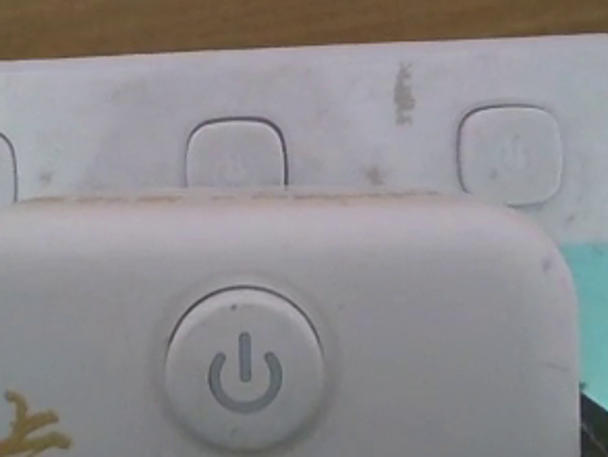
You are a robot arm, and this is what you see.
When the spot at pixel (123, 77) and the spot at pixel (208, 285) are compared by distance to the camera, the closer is the spot at pixel (208, 285).
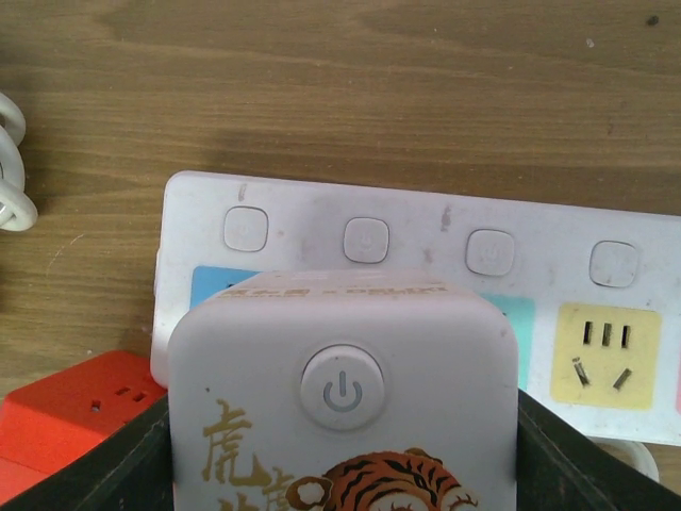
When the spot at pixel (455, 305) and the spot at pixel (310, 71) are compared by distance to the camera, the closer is the spot at pixel (455, 305).
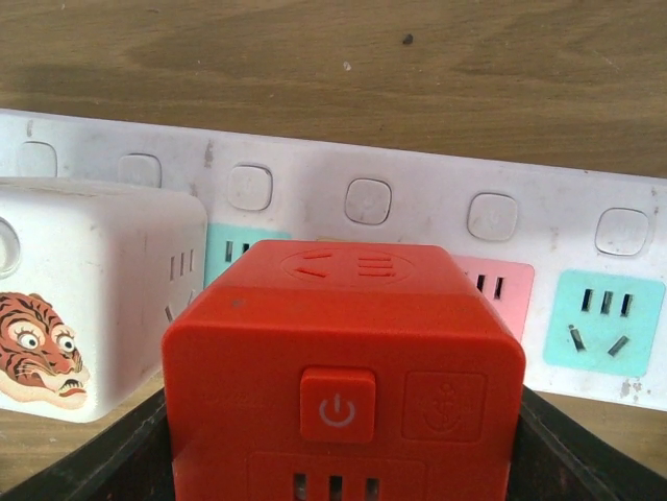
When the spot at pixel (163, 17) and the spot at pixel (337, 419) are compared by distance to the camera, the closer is the spot at pixel (337, 419).
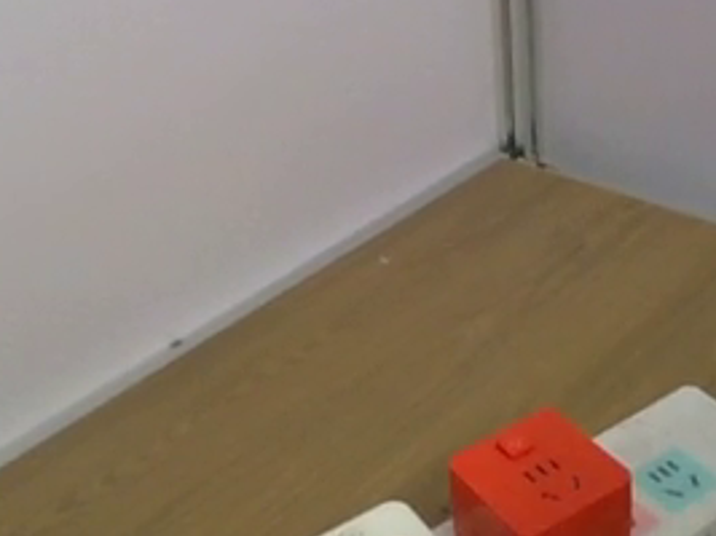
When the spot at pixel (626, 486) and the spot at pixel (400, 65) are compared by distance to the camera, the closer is the spot at pixel (626, 486).
